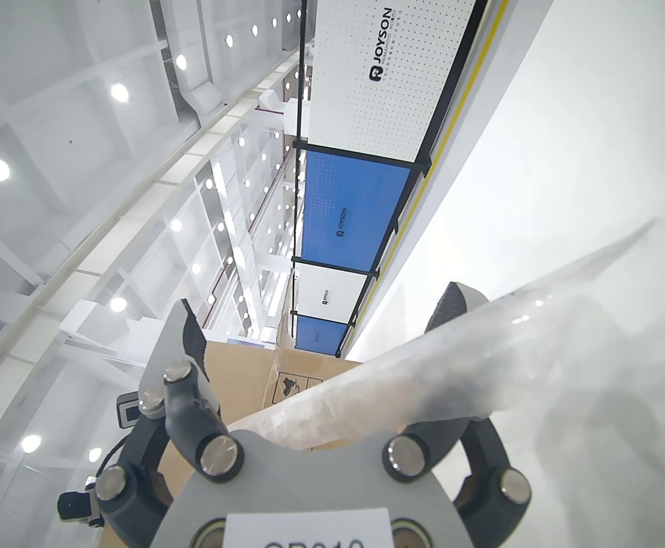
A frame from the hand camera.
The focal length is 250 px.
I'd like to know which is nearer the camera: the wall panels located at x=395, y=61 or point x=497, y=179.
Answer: It looks like point x=497, y=179 is nearer.
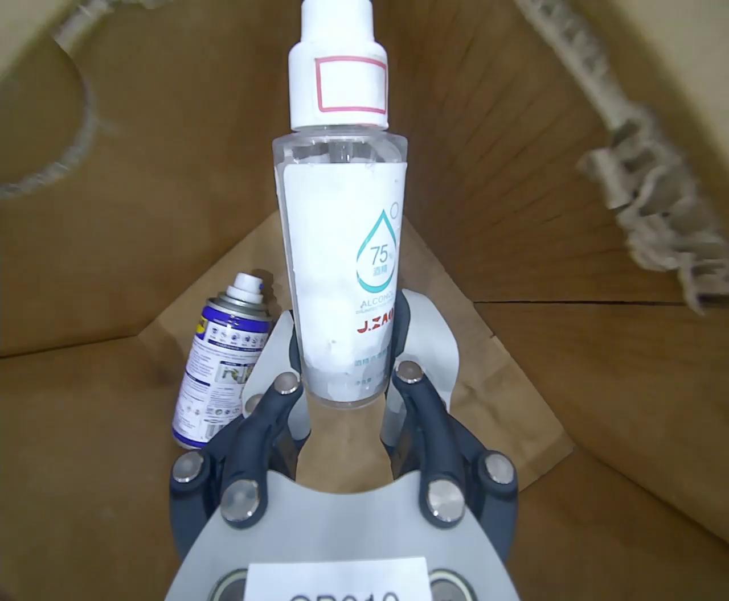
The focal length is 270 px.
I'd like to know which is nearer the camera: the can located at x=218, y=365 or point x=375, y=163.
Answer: It looks like point x=375, y=163 is nearer.
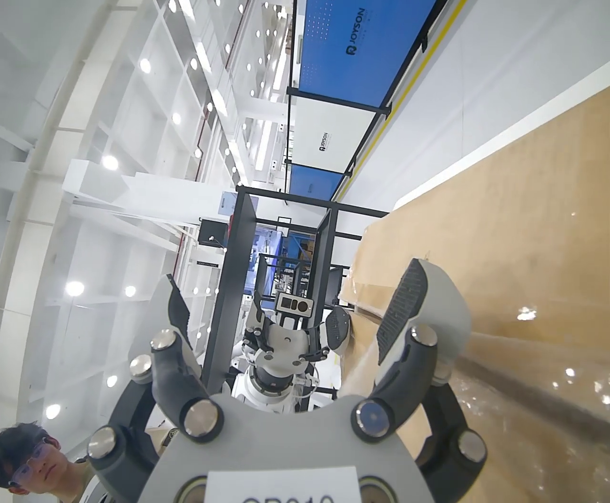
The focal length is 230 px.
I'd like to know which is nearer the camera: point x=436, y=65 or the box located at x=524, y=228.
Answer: It looks like the box located at x=524, y=228 is nearer.
